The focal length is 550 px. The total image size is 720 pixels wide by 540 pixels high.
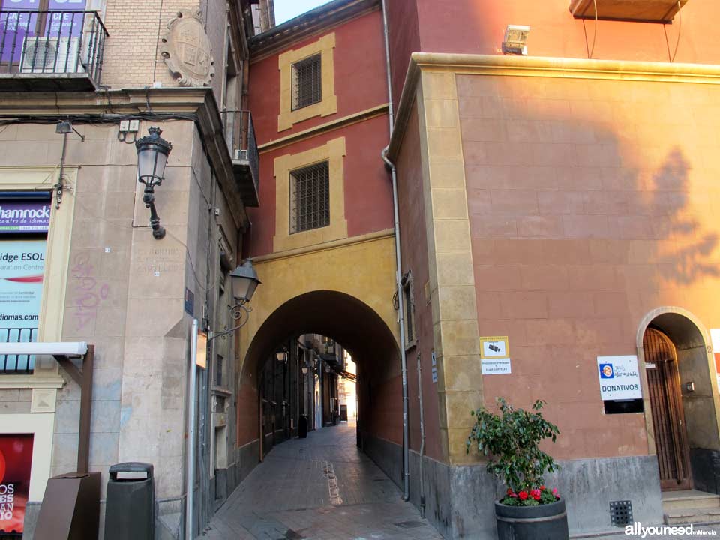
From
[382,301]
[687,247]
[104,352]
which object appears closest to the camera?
[104,352]

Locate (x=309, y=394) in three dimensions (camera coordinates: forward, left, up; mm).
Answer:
(32906, 3008, -7374)

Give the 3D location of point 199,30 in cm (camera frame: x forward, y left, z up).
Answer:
(806, 233, 349)

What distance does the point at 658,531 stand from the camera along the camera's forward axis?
22.2 feet

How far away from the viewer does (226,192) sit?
1022 cm

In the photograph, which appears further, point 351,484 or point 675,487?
point 351,484

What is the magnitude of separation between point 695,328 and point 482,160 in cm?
375

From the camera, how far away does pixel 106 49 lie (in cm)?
782

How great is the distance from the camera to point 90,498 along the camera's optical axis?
6.00 metres

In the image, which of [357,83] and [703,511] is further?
[357,83]

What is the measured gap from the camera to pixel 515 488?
6105mm

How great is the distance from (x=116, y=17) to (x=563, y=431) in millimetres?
8422

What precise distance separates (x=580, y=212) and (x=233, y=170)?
6.11 m

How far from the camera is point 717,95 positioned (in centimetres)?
871

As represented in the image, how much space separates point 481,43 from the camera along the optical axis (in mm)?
8469

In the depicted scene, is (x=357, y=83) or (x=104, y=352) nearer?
(x=104, y=352)

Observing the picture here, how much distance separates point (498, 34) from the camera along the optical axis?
8.55m

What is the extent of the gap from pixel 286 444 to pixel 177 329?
53.7ft

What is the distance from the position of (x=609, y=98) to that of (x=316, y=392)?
100 feet

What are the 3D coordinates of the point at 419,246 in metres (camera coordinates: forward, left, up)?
(8.74, -0.94, 0.37)

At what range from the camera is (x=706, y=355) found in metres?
7.64

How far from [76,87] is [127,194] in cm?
158

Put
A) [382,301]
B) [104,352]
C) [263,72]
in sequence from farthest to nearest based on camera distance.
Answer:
[263,72], [382,301], [104,352]
